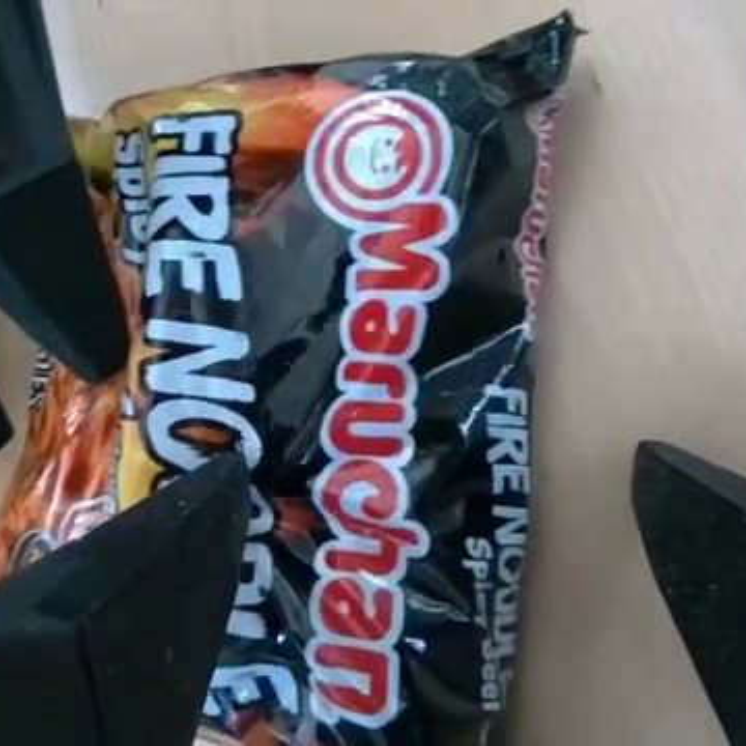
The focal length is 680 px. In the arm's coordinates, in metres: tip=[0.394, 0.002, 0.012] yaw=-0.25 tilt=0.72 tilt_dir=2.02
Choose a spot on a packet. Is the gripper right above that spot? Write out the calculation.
Packet: at (374, 311)
Spot straight below the gripper: (432, 487)
Gap right in the picture ≈ -0.001 m
Gap up in the picture ≈ 0.025 m
Picture right, in the arm's axes = (cos(yaw), sin(yaw)) = (cos(-0.25), sin(-0.25)) = (0.969, -0.247)
Picture up, in the arm's axes = (-sin(yaw), cos(yaw)) = (0.247, 0.969)
Move = gap right × picture right + gap up × picture up = -0.001 × (0.969, -0.247) + 0.025 × (0.247, 0.969) = (0.005, 0.024) m
Goal = tip + move = (0.394, 0.002) + (0.005, 0.024) = (0.399, 0.026) m
Length of the move = √(0.005² + 0.024²) = 0.025 m
Lined up (within 0.02 m)? 0.025 ≥ 0.02, so no
